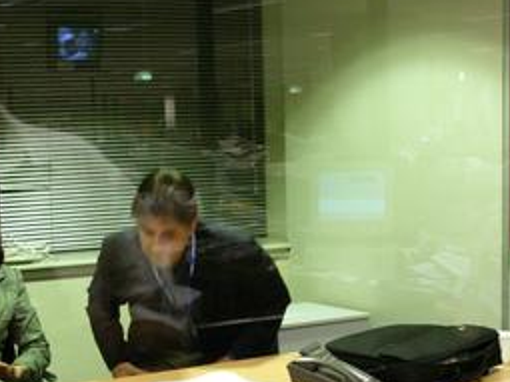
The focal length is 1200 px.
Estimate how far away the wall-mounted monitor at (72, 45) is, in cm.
510.5
